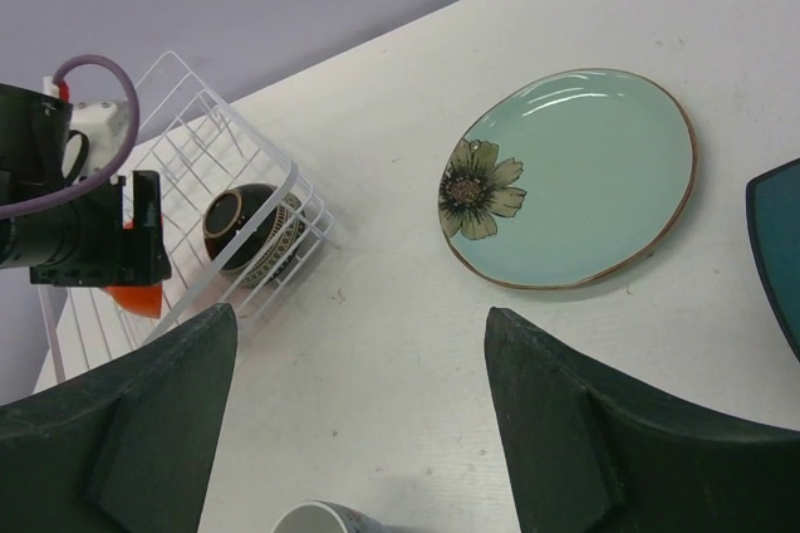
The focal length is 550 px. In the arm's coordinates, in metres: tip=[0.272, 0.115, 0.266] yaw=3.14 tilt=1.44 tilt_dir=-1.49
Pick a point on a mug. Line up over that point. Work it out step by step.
Mug: pixel (320, 527)
Where the gripper would land: (594, 461)
Gap right in the image ~ -0.165 m
Gap up in the image ~ -0.034 m
Image right, in the arm's axes = (cos(yaw), sin(yaw)) = (cos(3.14), sin(3.14)) = (-1.000, 0.002)
Image up, in the arm's axes = (-sin(yaw), cos(yaw)) = (-0.002, -1.000)
Move = gap right * image right + gap up * image up = -0.165 * (-1.000, 0.002) + (-0.034) * (-0.002, -1.000) = (0.165, 0.034) m
Target = tip + move = (0.272, 0.115) + (0.165, 0.034) = (0.437, 0.149) m
Distance to move = sqrt(0.165**2 + 0.034**2) = 0.168 m
Already lined up (within 0.02 m)? 0.168 >= 0.02, so no
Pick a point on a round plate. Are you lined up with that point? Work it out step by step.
Round plate: pixel (568, 175)
Where the gripper would land: (594, 461)
Gap right in the image ~ 0.025 m, ignoring height (the point only appears left of the landing spot because of the viewpoint)
Gap up in the image ~ 0.215 m
Image right, in the arm's axes = (cos(yaw), sin(yaw)) = (cos(3.14), sin(3.14)) = (-1.000, 0.002)
Image up, in the arm's axes = (-sin(yaw), cos(yaw)) = (-0.002, -1.000)
Move = gap right * image right + gap up * image up = 0.025 * (-1.000, 0.002) + 0.215 * (-0.002, -1.000) = (-0.025, -0.215) m
Target = tip + move = (0.272, 0.115) + (-0.025, -0.215) = (0.247, -0.100) m
Distance to move = sqrt((-0.025)**2 + (-0.215)**2) = 0.216 m
Lined up (within 0.02 m)? 0.216 >= 0.02, so no
